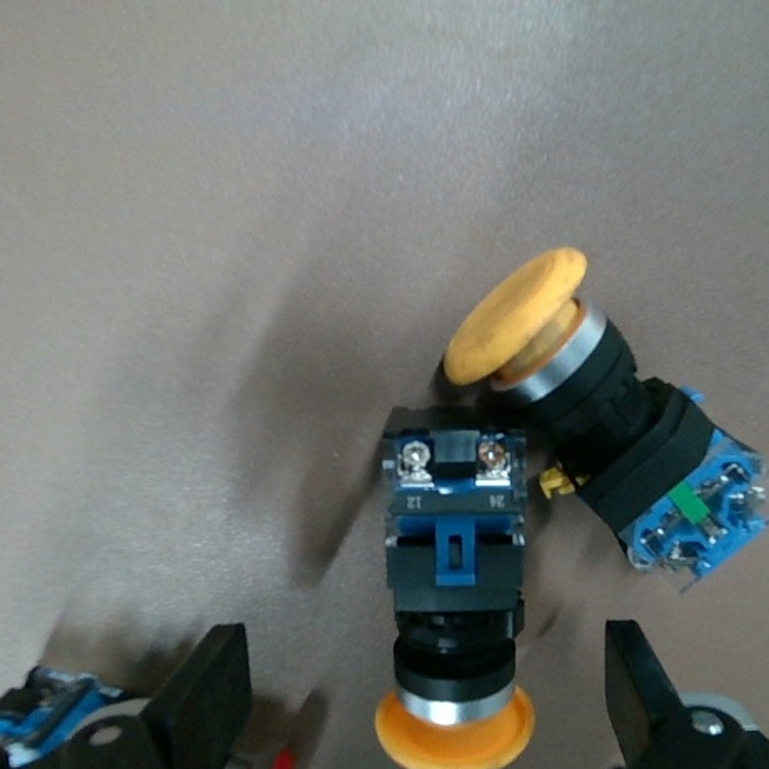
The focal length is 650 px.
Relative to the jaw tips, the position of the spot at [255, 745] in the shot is lower.
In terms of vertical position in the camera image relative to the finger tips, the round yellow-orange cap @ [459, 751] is further down.
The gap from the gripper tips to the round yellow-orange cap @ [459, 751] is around 2.8 centimetres.
